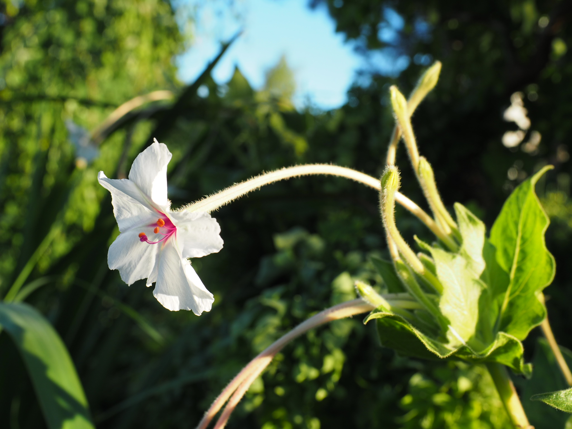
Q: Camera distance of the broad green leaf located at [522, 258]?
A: 17.0 centimetres
